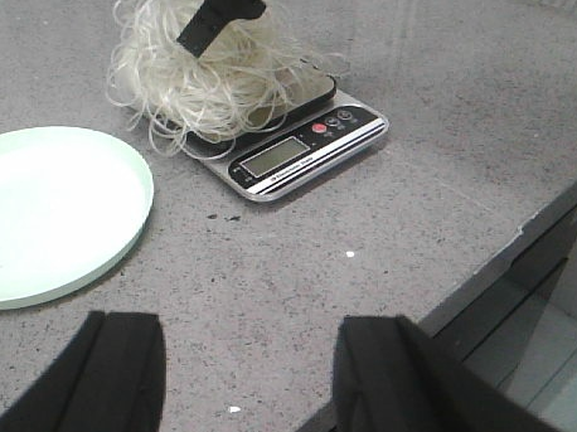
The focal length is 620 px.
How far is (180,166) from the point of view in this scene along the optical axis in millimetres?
495

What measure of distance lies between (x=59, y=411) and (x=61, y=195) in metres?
0.41

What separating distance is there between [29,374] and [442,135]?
14.46 inches

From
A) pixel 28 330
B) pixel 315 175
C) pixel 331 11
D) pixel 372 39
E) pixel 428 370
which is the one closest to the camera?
pixel 428 370

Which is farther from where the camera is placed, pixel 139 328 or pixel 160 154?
pixel 160 154

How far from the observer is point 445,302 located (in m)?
0.40

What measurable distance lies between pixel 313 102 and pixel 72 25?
33.7cm

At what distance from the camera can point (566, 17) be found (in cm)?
68.9

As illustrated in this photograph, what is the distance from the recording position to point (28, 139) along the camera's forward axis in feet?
1.62

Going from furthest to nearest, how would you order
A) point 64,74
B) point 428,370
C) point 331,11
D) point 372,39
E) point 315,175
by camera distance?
point 331,11 → point 372,39 → point 64,74 → point 315,175 → point 428,370

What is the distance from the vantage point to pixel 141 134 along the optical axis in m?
0.53

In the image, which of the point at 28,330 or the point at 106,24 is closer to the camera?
the point at 28,330

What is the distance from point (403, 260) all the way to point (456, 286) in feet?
0.12

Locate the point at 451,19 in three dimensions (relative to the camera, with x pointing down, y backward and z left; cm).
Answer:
(-21.4, -68.7, -17.7)

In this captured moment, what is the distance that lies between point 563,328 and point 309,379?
1.23 m

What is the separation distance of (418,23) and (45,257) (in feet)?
1.54

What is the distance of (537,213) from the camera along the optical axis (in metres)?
0.46

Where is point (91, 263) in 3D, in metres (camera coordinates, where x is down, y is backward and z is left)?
(0.032, -0.408, 0.132)

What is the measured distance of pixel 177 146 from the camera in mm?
512

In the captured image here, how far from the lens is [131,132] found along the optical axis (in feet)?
1.74

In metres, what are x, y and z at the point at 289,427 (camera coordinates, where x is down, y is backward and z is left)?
(0.114, -0.335, 0.000)

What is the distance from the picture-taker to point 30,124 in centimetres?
53.9
